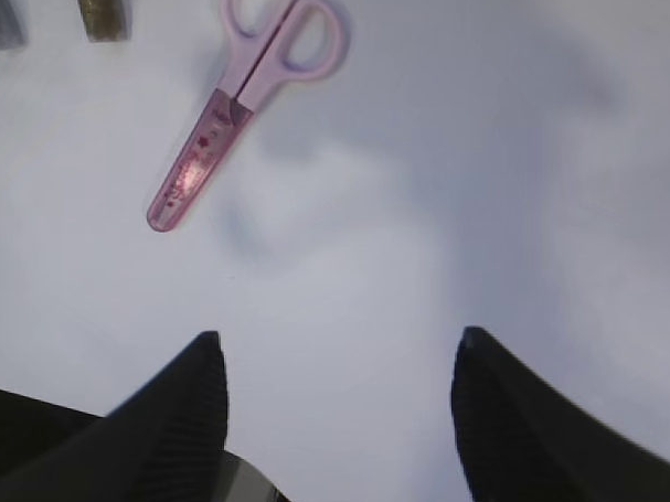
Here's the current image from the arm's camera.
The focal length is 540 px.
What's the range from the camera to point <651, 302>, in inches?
10.0 inches, roughly.

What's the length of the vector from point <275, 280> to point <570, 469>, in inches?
approx 7.7 inches

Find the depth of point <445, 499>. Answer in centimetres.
Point <445, 499> sits about 28.5 centimetres away.

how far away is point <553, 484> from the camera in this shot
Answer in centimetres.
It's 7.1 centimetres away.

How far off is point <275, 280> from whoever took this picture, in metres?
That's 0.255 metres.

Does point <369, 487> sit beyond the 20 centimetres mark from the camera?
Yep.

